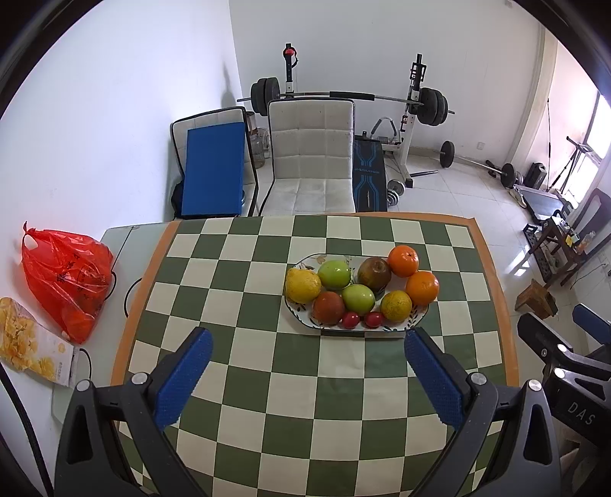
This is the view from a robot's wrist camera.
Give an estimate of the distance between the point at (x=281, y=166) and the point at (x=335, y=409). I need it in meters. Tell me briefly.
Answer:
Somewhere around 1.074 metres.
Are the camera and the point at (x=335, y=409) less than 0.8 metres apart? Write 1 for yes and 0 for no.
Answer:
1
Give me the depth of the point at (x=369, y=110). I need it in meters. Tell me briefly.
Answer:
1.754 metres from the camera.
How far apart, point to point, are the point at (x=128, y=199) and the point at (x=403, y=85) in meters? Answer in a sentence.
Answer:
I'd say 2.179 metres.
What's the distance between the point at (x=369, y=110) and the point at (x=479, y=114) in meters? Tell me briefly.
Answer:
Roughly 1.225 metres in a straight line.
